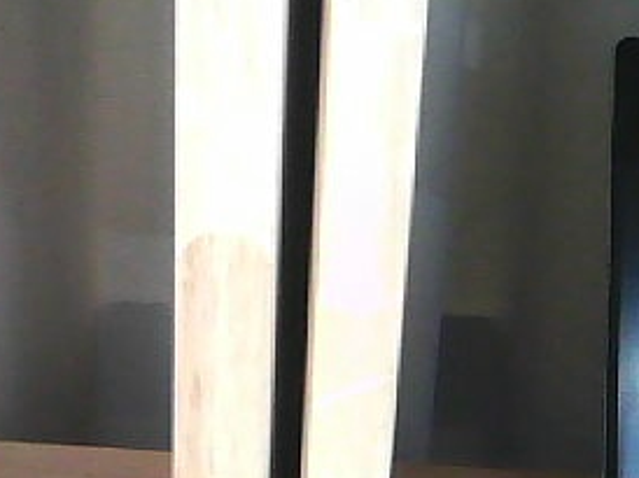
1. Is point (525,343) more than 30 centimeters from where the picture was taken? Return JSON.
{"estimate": true}
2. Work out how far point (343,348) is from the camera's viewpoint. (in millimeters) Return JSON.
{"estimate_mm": 200}
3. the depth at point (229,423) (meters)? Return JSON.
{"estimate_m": 0.204}
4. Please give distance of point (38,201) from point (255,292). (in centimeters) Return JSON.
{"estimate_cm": 42.3}
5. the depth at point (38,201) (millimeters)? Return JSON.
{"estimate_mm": 599}
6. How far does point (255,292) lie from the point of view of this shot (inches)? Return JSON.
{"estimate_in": 7.8}
